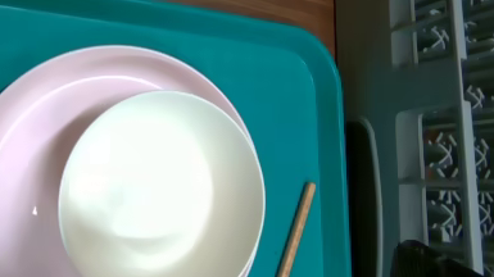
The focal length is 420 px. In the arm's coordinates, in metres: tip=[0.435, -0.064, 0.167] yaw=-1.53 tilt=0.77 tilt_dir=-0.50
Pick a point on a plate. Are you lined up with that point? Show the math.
Plate: pixel (34, 121)
Where the gripper would land if lowered vertically: (70, 214)
Error right in the image ~ -0.020 m
Error up in the image ~ 0.051 m
Image right, in the arm's axes = (cos(yaw), sin(yaw)) = (cos(-1.53), sin(-1.53)) = (0.041, -0.999)
Image up, in the arm's axes = (-sin(yaw), cos(yaw)) = (0.999, 0.041)
Move = error right * image right + error up * image up = -0.020 * (0.041, -0.999) + 0.051 * (0.999, 0.041) = (0.050, 0.022) m
New position = tip + move = (0.435, -0.064) + (0.050, 0.022) = (0.485, -0.042) m
Length of the move = sqrt(0.050**2 + 0.022**2) = 0.055 m
Lined up (within 0.02 m)? 0.055 >= 0.02, so no
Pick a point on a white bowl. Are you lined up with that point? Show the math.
White bowl: pixel (162, 191)
Where the gripper would land if lowered vertically: (70, 214)
Error right in the image ~ 0.061 m
Error up in the image ~ 0.012 m
Image right, in the arm's axes = (cos(yaw), sin(yaw)) = (cos(-1.53), sin(-1.53)) = (0.041, -0.999)
Image up, in the arm's axes = (-sin(yaw), cos(yaw)) = (0.999, 0.041)
Move = error right * image right + error up * image up = 0.061 * (0.041, -0.999) + 0.012 * (0.999, 0.041) = (0.014, -0.060) m
New position = tip + move = (0.435, -0.064) + (0.014, -0.060) = (0.449, -0.124) m
Length of the move = sqrt(0.014**2 + (-0.060)**2) = 0.062 m
Lined up (within 0.02 m)? 0.062 >= 0.02, so no
